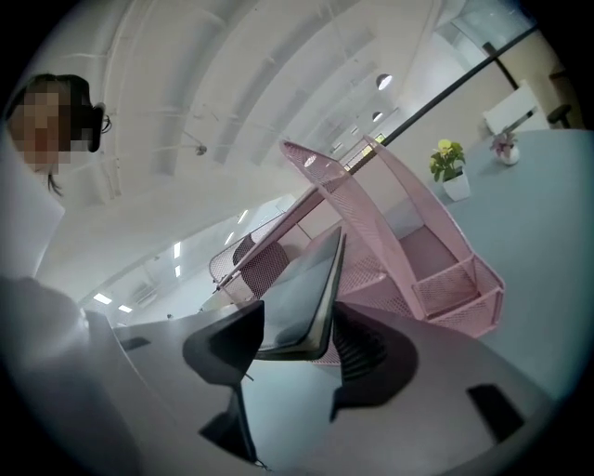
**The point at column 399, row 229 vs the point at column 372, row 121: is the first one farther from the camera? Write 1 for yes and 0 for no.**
0

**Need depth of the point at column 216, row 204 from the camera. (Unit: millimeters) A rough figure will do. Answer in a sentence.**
The point at column 216, row 204 sits about 3072 mm away.

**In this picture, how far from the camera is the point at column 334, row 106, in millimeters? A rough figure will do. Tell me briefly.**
Looks like 3388 mm.

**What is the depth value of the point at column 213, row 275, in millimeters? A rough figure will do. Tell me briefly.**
Maybe 214 mm.

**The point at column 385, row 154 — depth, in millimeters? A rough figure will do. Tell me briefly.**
233 mm or so.

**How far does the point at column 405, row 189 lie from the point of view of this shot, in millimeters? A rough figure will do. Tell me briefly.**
304 mm.

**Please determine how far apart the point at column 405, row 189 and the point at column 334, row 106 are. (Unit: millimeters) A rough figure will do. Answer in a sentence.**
I get 5038 mm.

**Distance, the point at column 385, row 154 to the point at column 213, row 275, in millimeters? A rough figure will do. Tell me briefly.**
Close to 396 mm.

